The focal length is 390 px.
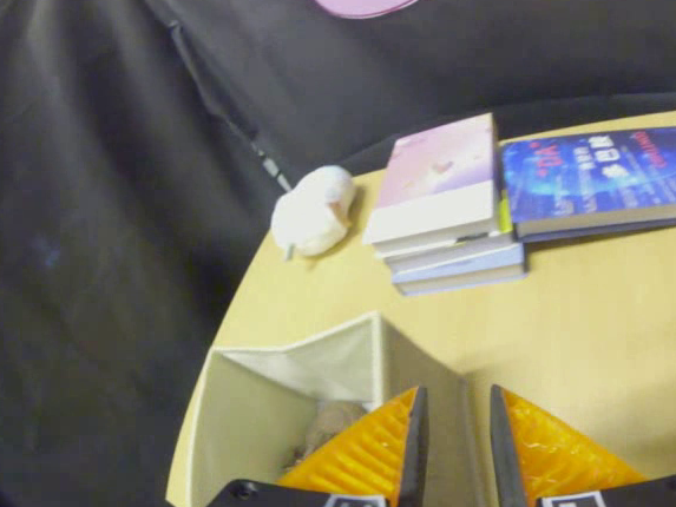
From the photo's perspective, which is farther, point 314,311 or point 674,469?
point 314,311

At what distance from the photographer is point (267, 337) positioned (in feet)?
2.020

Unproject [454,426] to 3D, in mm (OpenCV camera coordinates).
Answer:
(88, 169, 287)

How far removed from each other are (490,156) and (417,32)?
0.377 meters

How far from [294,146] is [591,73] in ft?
2.268

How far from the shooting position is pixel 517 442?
0.092 meters

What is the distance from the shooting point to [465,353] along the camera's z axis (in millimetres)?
385

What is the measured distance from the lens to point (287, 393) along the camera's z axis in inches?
15.68

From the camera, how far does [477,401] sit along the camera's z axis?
34.0 cm

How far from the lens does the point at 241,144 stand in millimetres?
926

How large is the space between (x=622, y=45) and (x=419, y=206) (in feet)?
1.714

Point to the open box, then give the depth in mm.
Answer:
(257, 401), 371 mm

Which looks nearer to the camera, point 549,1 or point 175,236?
point 549,1

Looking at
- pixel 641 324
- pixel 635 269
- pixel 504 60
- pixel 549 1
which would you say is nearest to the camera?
pixel 641 324

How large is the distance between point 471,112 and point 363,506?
31.27 inches

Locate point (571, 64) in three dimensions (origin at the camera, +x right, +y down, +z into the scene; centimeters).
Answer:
(39.1, -40.8, 53.0)

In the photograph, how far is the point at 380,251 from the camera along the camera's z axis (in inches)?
17.88

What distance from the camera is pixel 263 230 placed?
0.962 m
